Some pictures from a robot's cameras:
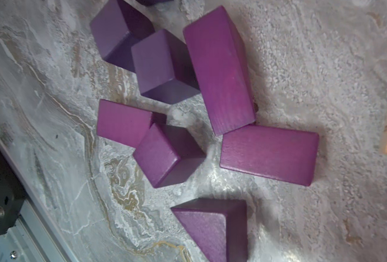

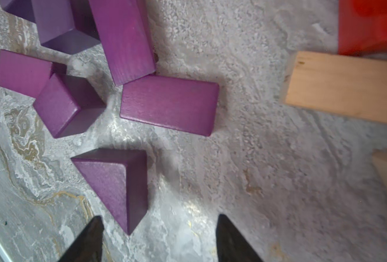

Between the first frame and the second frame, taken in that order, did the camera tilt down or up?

down

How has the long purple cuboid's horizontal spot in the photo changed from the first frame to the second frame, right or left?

left

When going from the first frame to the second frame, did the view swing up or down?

down

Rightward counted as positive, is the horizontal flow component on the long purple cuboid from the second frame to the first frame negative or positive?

positive

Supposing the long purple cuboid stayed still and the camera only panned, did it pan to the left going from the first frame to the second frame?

no

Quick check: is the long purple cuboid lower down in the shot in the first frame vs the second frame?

yes

